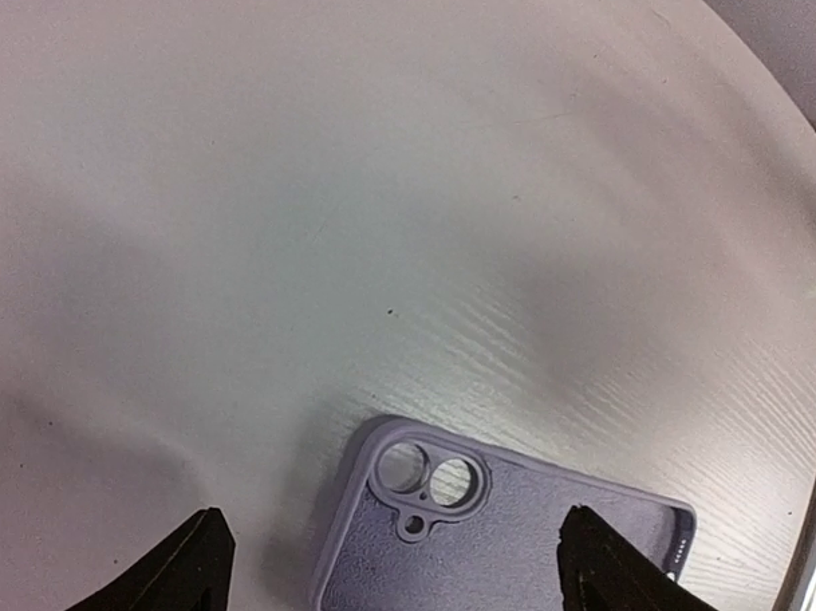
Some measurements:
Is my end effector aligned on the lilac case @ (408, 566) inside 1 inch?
no
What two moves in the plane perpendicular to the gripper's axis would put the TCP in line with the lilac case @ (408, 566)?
You'd move 5 millimetres right and 50 millimetres down.
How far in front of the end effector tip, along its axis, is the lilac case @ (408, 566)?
24 millimetres more.
